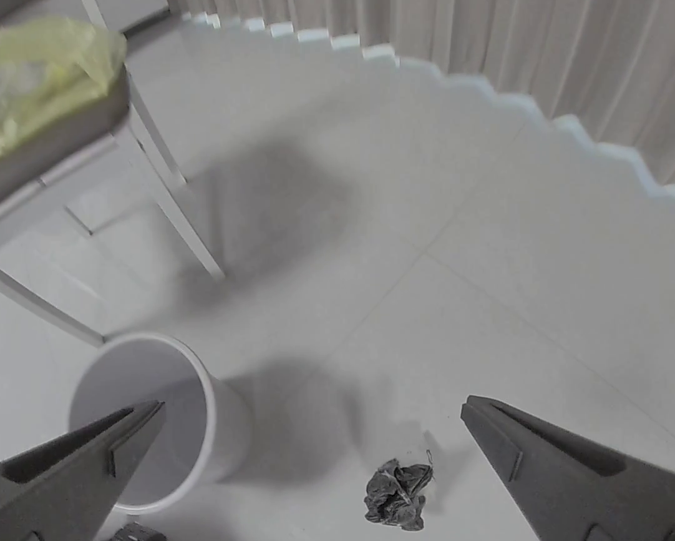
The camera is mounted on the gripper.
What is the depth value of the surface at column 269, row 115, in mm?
996 mm
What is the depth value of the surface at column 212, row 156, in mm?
912 mm
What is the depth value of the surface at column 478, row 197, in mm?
759 mm
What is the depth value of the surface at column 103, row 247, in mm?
769 mm
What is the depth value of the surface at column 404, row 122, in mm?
922 mm
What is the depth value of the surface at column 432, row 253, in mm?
691 mm
